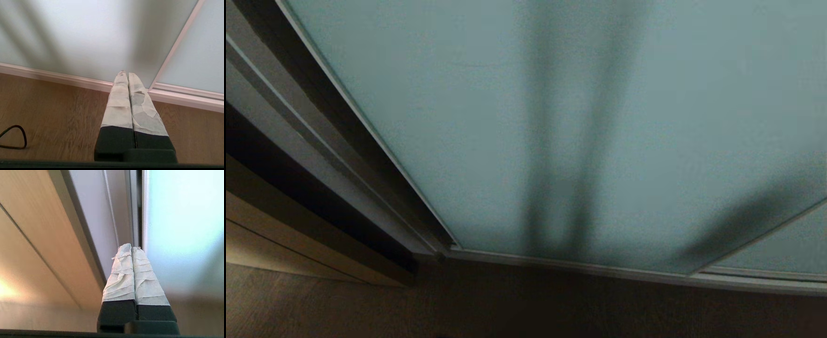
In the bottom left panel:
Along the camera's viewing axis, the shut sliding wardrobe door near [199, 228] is 482 millimetres out.
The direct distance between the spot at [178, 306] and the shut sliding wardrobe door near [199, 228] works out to 443 millimetres.
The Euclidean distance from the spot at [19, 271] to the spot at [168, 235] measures 607 millimetres.
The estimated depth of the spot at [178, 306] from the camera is 752 millimetres.
